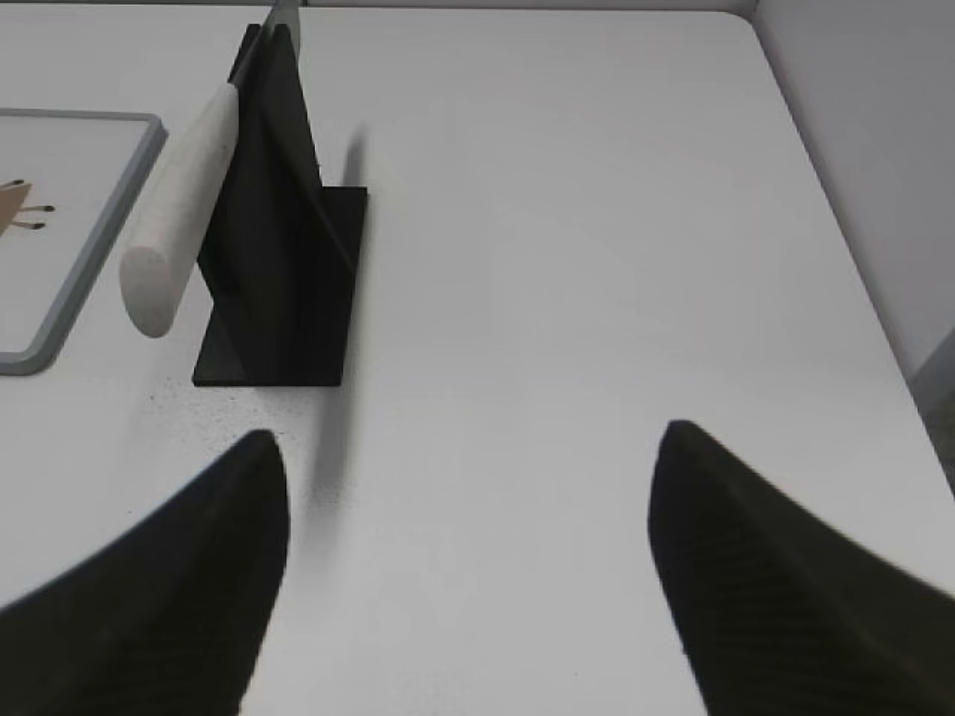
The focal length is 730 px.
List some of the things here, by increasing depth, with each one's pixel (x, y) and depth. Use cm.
- white cylindrical roll: [158, 258]; 24.4 cm
- black metal stand: [279, 254]; 37.5 cm
- gray-rimmed white tray: [70, 181]; 48.7 cm

